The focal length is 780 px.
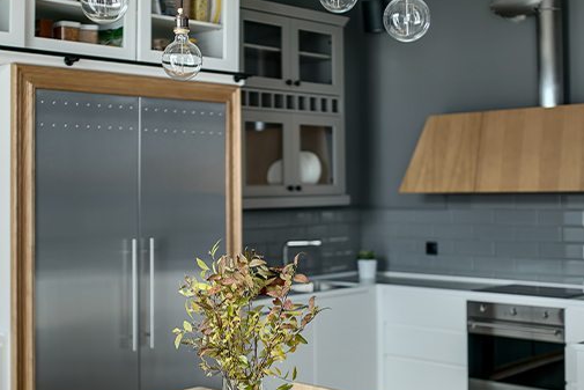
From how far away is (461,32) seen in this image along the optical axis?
5.28 m

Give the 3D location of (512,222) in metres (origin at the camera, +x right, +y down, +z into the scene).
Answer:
(1.42, 0.18, 5.06)

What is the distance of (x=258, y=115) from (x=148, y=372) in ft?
5.96

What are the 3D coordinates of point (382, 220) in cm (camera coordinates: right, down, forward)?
(66, 19, 575)

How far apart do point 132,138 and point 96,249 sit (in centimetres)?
56

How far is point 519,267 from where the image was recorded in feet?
16.5

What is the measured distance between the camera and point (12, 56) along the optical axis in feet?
11.0

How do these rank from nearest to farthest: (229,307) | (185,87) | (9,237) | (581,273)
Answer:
(229,307) < (9,237) < (185,87) < (581,273)

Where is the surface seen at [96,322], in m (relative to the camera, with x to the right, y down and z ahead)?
(-0.91, 0.59, 3.59)

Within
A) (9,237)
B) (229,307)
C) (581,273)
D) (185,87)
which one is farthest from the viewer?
(581,273)

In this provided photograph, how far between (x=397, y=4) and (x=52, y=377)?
235 cm

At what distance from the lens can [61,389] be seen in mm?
3471

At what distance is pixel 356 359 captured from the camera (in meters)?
4.86

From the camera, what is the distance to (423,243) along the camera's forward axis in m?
5.51

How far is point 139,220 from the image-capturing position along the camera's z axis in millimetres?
3768

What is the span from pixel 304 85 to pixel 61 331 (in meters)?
2.44

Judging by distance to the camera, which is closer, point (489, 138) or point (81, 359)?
point (81, 359)

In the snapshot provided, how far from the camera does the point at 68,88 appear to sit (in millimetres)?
3531

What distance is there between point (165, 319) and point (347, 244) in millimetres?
2161

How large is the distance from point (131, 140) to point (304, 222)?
1926mm

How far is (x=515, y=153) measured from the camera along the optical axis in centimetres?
473

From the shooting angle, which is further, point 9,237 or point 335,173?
point 335,173

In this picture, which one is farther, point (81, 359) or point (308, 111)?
point (308, 111)
